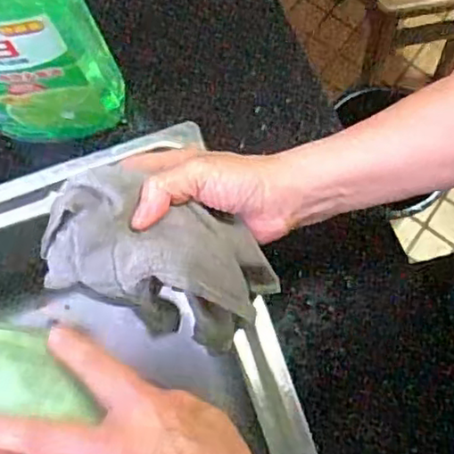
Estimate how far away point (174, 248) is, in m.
0.36
